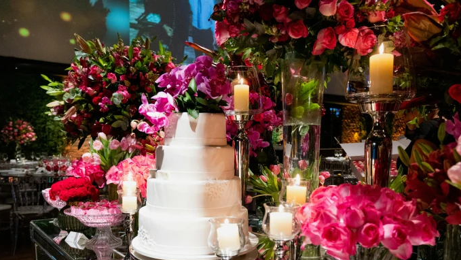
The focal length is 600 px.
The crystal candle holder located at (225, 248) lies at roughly one hundred fifty-five centimetres from the camera.
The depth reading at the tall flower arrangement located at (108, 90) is two hundred ninety-one centimetres.
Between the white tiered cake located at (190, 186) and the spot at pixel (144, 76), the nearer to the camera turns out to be the white tiered cake located at (190, 186).
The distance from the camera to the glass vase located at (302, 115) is two hundred one centimetres.
